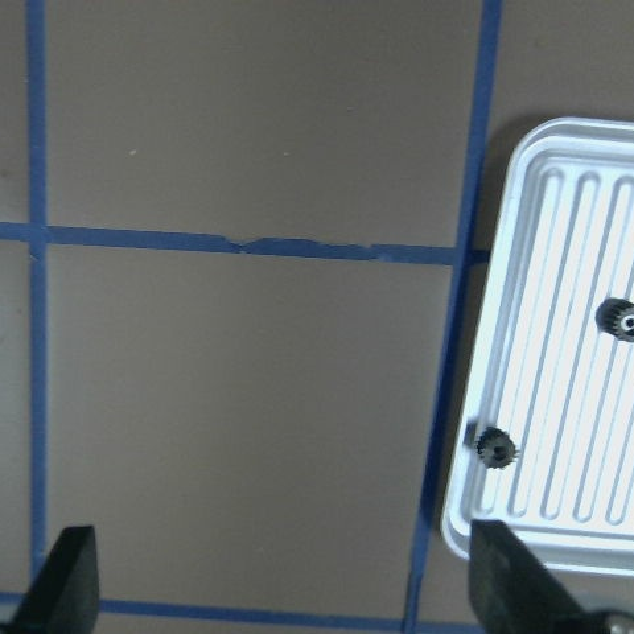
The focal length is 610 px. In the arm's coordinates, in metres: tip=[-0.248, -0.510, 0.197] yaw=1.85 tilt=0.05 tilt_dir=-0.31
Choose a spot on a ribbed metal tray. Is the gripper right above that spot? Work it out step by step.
Ribbed metal tray: at (555, 382)
Where the gripper would land: (265, 360)
Error right in the image ≈ 0.170 m
Error up in the image ≈ -0.016 m
Image right, in the arm's axes = (cos(yaw), sin(yaw)) = (cos(1.85), sin(1.85)) = (-0.276, 0.961)
Image up, in the arm's axes = (-sin(yaw), cos(yaw)) = (-0.961, -0.276)
Move = error right × image right + error up × image up = 0.170 × (-0.276, 0.961) + (-0.016) × (-0.961, -0.276) = (-0.032, 0.168) m
Target = tip + move = (-0.248, -0.510) + (-0.032, 0.168) = (-0.280, -0.342) m
Length of the move = √((-0.032)² + 0.168²) = 0.171 m
Lined up (within 0.02 m)? 0.171 ≥ 0.02, so no
